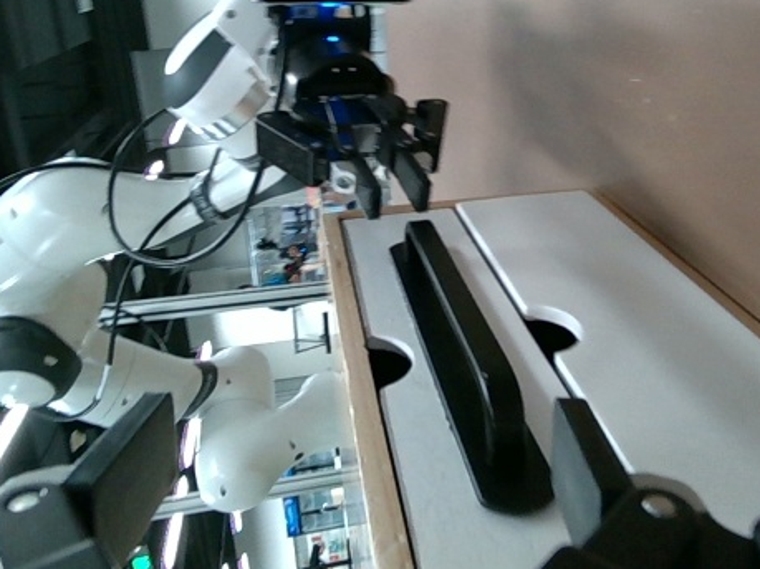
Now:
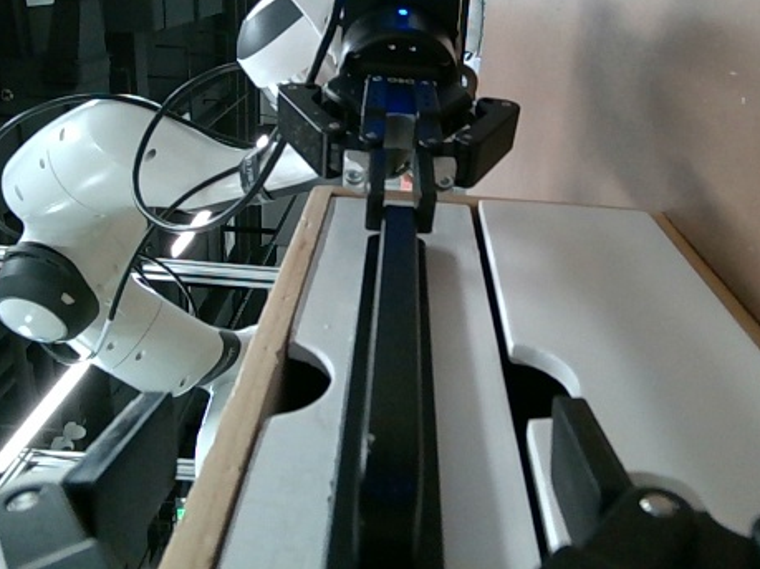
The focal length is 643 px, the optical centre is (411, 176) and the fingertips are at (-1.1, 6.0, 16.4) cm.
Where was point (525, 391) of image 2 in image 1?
[545, 336]
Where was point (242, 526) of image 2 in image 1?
[402, 455]
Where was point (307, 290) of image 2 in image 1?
[361, 297]
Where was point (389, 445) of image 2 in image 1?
[499, 377]
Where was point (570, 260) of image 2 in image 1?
[544, 239]
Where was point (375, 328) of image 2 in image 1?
[447, 306]
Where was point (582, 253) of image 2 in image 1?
[550, 233]
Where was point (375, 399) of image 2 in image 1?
[474, 351]
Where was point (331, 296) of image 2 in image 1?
[382, 298]
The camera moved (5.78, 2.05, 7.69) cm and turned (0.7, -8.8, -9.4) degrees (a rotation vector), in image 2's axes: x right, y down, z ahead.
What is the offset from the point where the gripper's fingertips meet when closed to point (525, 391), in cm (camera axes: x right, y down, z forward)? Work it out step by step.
In image 1: (545, 336)
Lens distortion: small
Corrected for the turn = (545, 336) rotated by (-0.7, 8.8, 9.4) degrees = (622, 380)
Shift in x = 622 - 525 = 97 px
Pixels from centre = 622 - 411 = 211 px
Depth = (focal length * move right - pixels from centre * move ahead) / shift = (643 * 5.78 - 211 * 7.69) / 97 = (3716.54 - 1622.59) / 97 = 2093.95 / 97 = 21.6 cm
Right of the camera = (x - centre x) * depth / focal length = (525 - 411) * 21.6 / 643 = 3.8 cm
Down from the camera = (y - centre y) * depth / focal length = (391 - 176) * 21.6 / 643 = 7.2 cm
Offset = (right, down, depth) - fingertips = (3.8, 7.2, 21.6) - (-1.1, 6.0, 16.4) = (4.9, 1.2, 5.2) cm
If I closed now, would that point be between the fingertips? no
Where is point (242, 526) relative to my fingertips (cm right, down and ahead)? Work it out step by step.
In image 1: (402, 455)
Lens distortion: small
Corrected for the turn = (402, 455) rotated by (-0.7, 8.8, 9.4) degrees = (454, 468)
Shift in x = 454 - 242 = 212 px
Pixels from centre = 454 - 411 = 43 px
Depth = (focal length * move right - pixels from centre * move ahead) / shift = (643 * 5.78 - 43 * 7.69) / 212 = (3716.54 - 330.67) / 212 = 3385.87 / 212 = 16.0 cm
Right of the camera = (x - centre x) * depth / focal length = (242 - 411) * 16.0 / 643 = -4.2 cm
Down from the camera = (y - centre y) * depth / focal length = (526 - 176) * 16.0 / 643 = 8.7 cm
Offset = (right, down, depth) - fingertips = (-4.2, 8.7, 16.0) - (-1.1, 6.0, 16.4) = (-3.1, 2.7, -0.4) cm
If I closed now, would that point be between the fingertips? no
